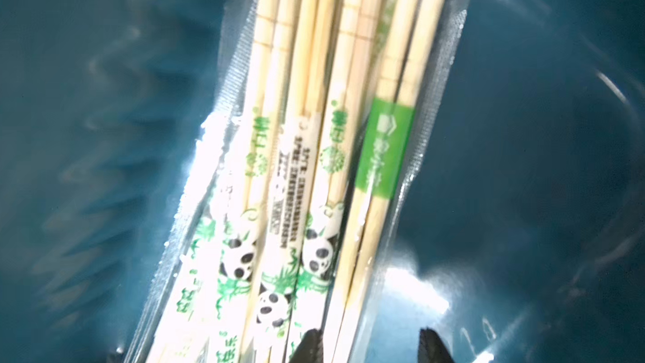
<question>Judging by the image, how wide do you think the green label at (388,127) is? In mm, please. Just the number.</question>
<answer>12</answer>
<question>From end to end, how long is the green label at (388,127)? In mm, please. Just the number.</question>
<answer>26</answer>
